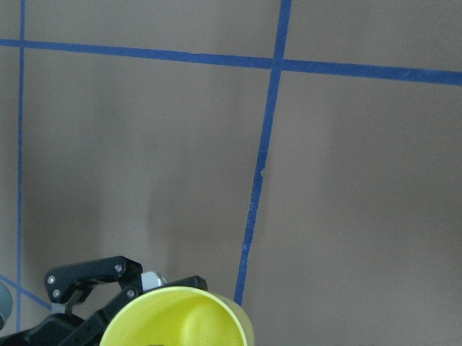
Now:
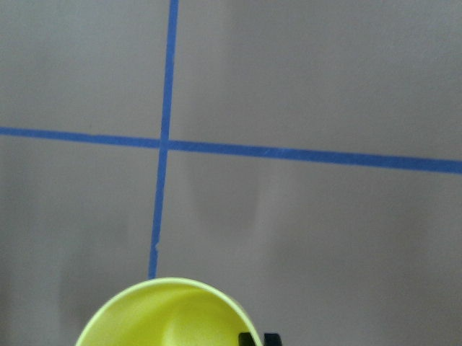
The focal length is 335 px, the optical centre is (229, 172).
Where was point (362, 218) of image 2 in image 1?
out of view
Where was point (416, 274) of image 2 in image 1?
out of view
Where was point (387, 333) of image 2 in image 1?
out of view
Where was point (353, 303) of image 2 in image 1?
out of view
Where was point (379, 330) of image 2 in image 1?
out of view
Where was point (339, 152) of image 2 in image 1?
out of view
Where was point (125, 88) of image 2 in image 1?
out of view
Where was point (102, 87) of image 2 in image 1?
out of view
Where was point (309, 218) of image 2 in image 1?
out of view
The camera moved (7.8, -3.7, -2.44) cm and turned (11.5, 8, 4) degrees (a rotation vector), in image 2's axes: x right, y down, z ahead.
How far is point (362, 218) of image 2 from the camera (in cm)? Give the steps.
Match in image 1: out of view, so can't triangulate
Depth by eye ≈ 28.4 cm
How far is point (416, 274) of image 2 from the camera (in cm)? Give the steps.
Match in image 1: out of view, so can't triangulate
Depth by eye ≈ 26.8 cm
